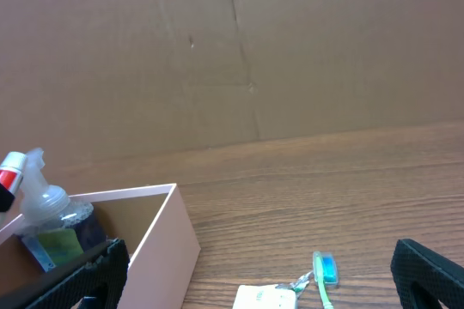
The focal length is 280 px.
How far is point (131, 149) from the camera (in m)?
0.699
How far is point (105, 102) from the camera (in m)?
0.647
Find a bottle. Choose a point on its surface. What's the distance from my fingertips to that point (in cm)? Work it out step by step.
Where the fingertips would meet: at (255, 255), depth: about 9.5 cm
Bottle: at (61, 232), depth: about 29.8 cm
Forward = object depth - fingertip depth = 29.8 - 9.5 = 20.3 cm
Right of the fingertips: about -21.0 cm
Down from the fingertips: about 5.0 cm
Distance = sqrt(forward^2 + right^2 + down^2) = sqrt(20.3^2 + (-21.0)^2 + 5.0^2) = 29.6 cm
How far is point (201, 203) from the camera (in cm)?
46.1
